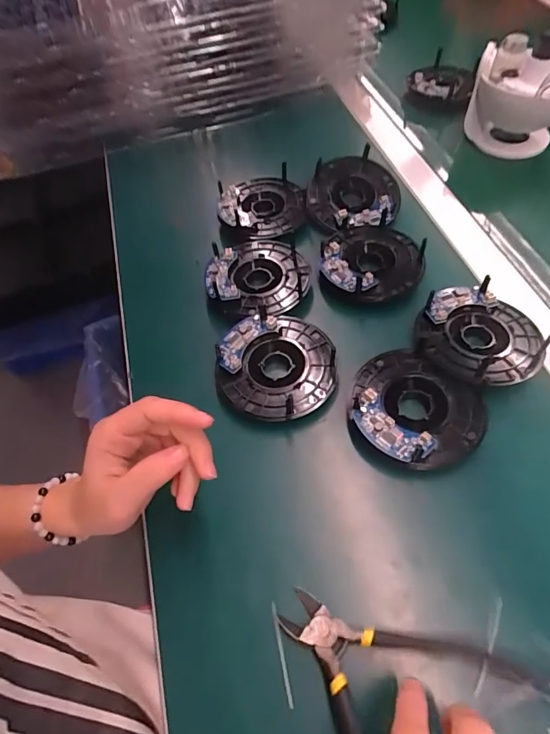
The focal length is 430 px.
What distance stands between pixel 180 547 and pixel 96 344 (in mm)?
770

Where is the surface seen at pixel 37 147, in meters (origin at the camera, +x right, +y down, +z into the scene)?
(-0.307, -0.284, 0.554)

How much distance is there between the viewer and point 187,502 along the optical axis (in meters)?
0.260

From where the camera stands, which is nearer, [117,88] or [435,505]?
[435,505]

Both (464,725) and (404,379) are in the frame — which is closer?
(464,725)

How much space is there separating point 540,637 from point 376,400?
0.573 feet

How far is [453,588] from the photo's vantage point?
0.277m

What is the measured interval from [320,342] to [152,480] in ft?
0.626

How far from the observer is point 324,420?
1.159 ft

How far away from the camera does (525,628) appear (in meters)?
0.262

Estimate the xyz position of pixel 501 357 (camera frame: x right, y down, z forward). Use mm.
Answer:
(183, -8, 348)

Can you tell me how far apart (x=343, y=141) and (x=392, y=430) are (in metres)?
0.518

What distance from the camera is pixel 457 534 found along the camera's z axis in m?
0.292

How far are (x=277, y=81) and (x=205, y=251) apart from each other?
248 mm

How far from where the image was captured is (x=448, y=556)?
287 millimetres

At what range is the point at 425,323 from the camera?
376 mm

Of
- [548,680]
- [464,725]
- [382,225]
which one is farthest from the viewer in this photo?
[382,225]

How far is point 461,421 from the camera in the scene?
0.320m

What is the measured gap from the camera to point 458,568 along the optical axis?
11.13 inches

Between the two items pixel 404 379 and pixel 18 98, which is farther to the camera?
pixel 18 98

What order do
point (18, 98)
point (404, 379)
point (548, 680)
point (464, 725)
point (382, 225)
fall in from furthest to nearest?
point (18, 98), point (382, 225), point (404, 379), point (548, 680), point (464, 725)

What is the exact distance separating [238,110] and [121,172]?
18.4 cm

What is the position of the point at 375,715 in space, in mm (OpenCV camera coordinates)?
(59, 205, 253)
